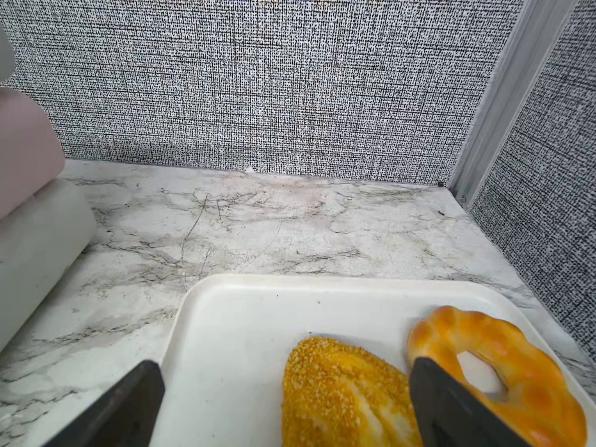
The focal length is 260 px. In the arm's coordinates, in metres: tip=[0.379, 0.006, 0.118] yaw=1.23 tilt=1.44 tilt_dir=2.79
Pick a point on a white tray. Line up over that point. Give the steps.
White tray: at (244, 317)
Spot straight below the gripper: below the picture
Error right in the picture ≈ -0.034 m
Error up in the picture ≈ 0.101 m
Picture right, in the arm's axes = (cos(yaw), sin(yaw)) = (cos(1.23), sin(1.23)) = (0.334, 0.942)
Picture up, in the arm's axes = (-sin(yaw), cos(yaw)) = (-0.942, 0.334)
Move = error right × picture right + error up × picture up = -0.034 × (0.334, 0.942) + 0.101 × (-0.942, 0.334) = (-0.106, 0.002) m
Target = tip + move = (0.379, 0.006) + (-0.106, 0.002) = (0.273, 0.008) m
Length of the move = √((-0.106)² + 0.002²) = 0.106 m
Lined up before the move (within 0.02 m)? 0.106 ≥ 0.02, so no
